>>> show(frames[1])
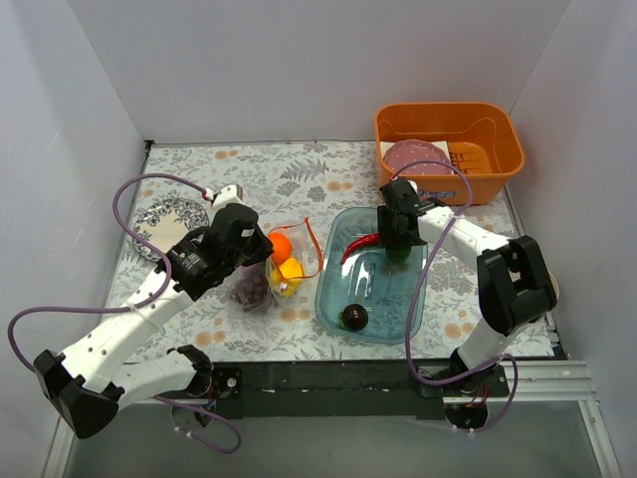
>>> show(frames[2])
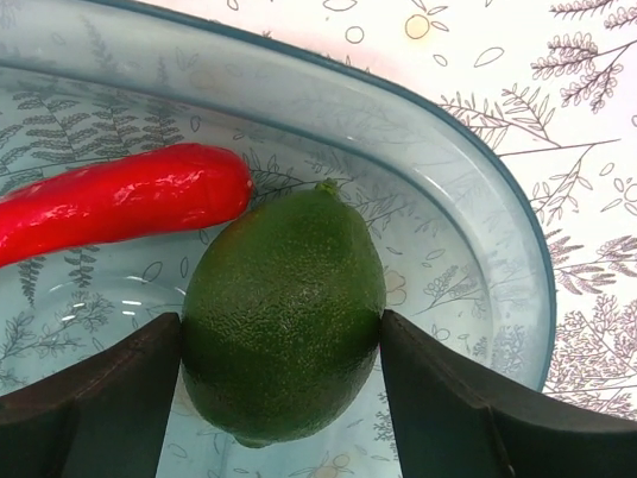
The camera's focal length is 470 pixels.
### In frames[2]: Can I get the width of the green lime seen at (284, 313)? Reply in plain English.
The green lime seen at (284, 313): about 6.6 centimetres.

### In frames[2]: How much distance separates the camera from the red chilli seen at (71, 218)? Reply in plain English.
The camera is 14.8 centimetres from the red chilli seen at (71, 218).

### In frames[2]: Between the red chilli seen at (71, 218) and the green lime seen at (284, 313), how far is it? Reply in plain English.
I'd say 7.6 centimetres.

